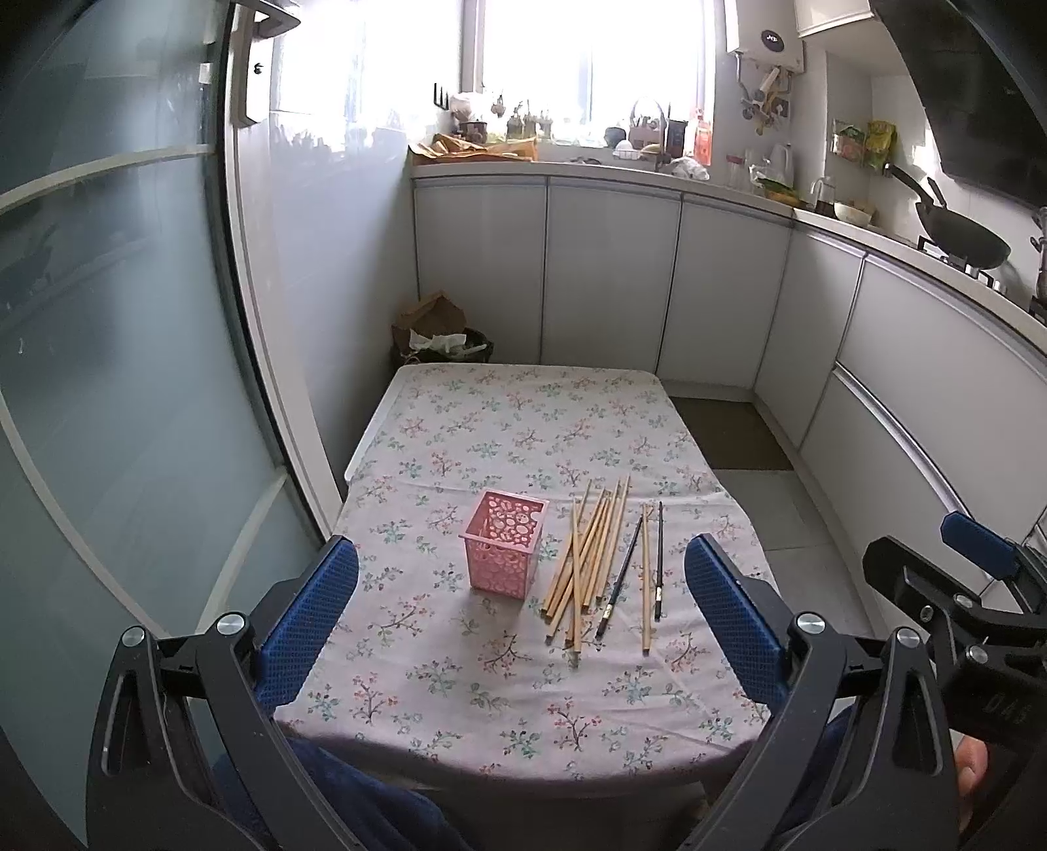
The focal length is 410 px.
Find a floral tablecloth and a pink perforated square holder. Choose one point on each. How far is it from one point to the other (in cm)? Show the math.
Floral tablecloth: at (457, 654), depth ≈ 37.6 cm
Pink perforated square holder: at (502, 552), depth ≈ 39.6 cm
Gap in the image plane ≈ 12.4 cm
Depth gap = 39.6 − 37.6 = 2.0 cm
Distance = √(gap in the image plane² + depth gap²) = √(12.4² + 2.0²) = 12.6 cm
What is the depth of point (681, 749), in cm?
28.1
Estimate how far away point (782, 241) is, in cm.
100.3
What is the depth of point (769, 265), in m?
1.059
